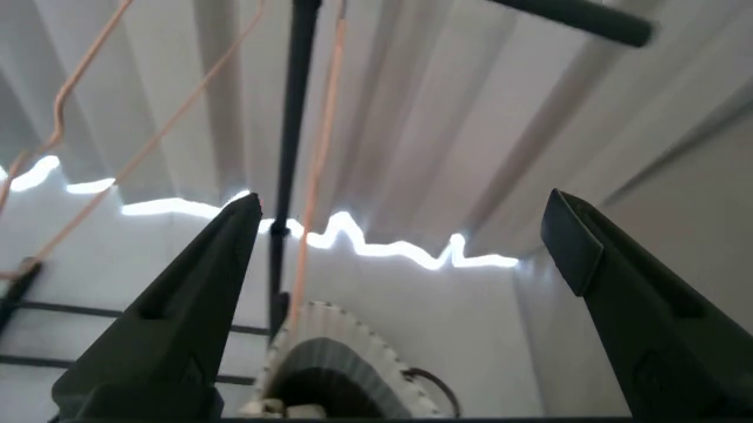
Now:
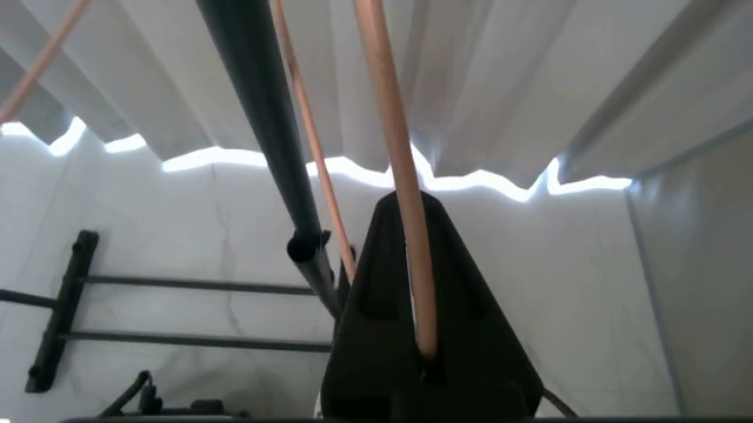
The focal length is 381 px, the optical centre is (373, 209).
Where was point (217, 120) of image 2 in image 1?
[187, 175]
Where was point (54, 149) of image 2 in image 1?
[15, 184]
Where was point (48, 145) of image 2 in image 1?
[12, 179]
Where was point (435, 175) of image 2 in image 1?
[366, 242]
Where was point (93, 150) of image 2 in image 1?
[55, 190]
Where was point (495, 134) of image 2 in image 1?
[412, 210]
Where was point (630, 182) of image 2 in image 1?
[516, 262]
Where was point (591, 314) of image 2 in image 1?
[485, 366]
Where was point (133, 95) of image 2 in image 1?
[120, 144]
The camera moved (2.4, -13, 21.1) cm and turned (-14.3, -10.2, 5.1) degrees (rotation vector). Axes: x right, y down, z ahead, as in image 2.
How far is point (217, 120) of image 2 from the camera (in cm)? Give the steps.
Same point in image 1: (187, 175)
Lens distortion: small
Without the rotation = (187, 175) rotated by (14.3, 10.2, -5.1) degrees = (252, 95)
Parallax in x = 252 − 217 = 35 px
Pixels from centre = 252 − 373 = -121 px
Depth = (focal length × move right − pixels from centre × move ahead) / parallax = (381 × 2.4 − (-121) × 21.1) / 35 = (914.4 − (-2553.1)) / 35 = 3467.5 / 35 = 99.1 cm
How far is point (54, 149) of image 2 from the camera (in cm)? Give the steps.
Same point in image 1: (15, 184)
Lens distortion: small
Without the rotation = (15, 184) rotated by (14.3, 10.2, -5.1) degrees = (111, 122)
Parallax in x = 111 − 54 = 57 px
Pixels from centre = 111 − 373 = -262 px
Depth = (focal length × move right − pixels from centre × move ahead) / parallax = (381 × 2.4 − (-262) × 21.1) / 57 = (914.4 − (-5528.2)) / 57 = 6442.6 / 57 = 113.0 cm
